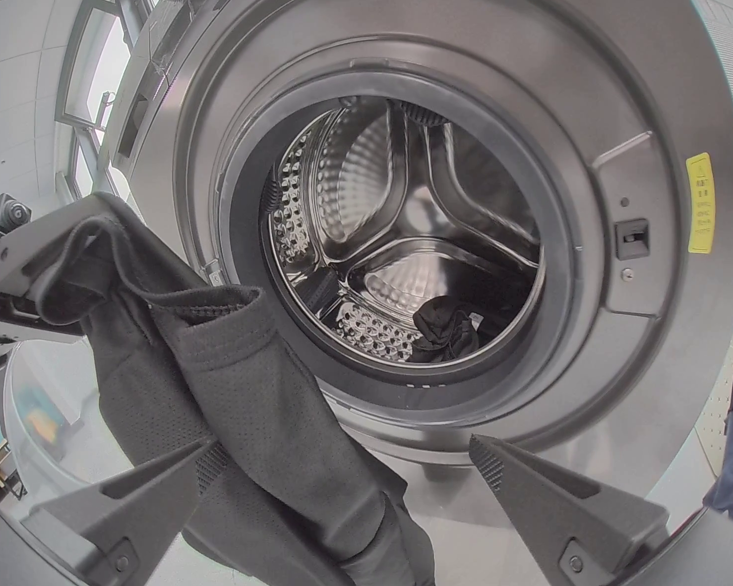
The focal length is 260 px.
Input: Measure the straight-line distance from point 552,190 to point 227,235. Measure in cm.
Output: I'd say 26.3 cm.
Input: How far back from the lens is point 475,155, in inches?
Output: It's 14.4 in away.
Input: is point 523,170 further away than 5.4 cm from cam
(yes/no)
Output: Yes
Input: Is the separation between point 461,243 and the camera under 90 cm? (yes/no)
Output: Yes
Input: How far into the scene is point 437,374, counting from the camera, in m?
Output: 0.292 m.
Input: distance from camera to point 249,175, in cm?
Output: The camera is 20.5 cm from point 249,175.
